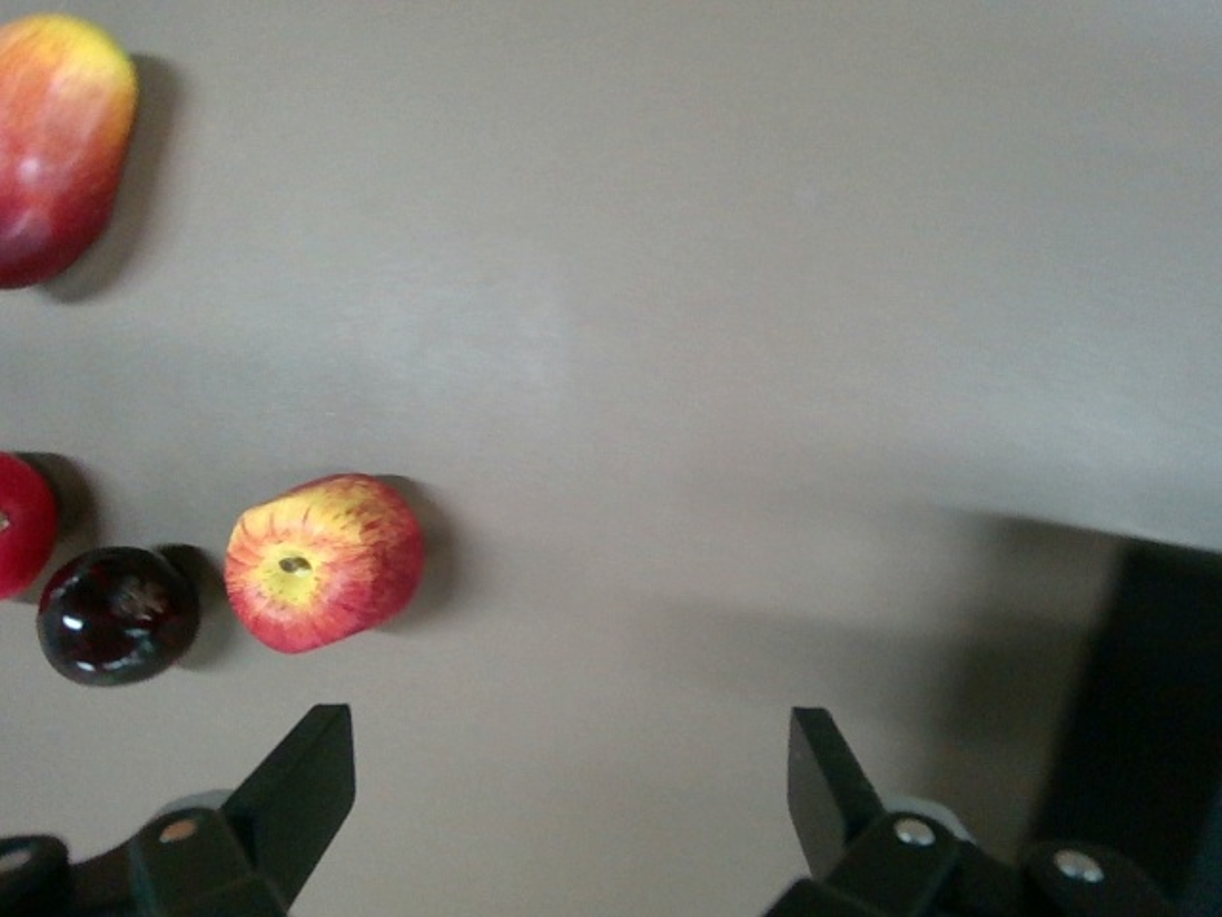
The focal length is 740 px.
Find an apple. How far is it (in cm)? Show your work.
Location: (321, 562)
Edges: (230, 597), (421, 525)
Span in the image = sqrt((421 - 230)**2 + (597 - 525)**2) = 204 px
Real span ~ 7.8 cm
Depth = focal length * real span / span in the image = 740 * 7.8 / 204 = 28.3 cm
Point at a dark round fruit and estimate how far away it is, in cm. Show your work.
Location: (115, 612)
Edges: (86, 555), (146, 676)
Span in the image = sqrt((146 - 86)**2 + (676 - 555)**2) = 135 px
Real span ~ 5.8 cm
Depth = focal length * real span / span in the image = 740 * 5.8 / 135 = 31.8 cm
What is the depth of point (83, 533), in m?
0.36
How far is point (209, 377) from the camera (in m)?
0.34
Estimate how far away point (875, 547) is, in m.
0.32
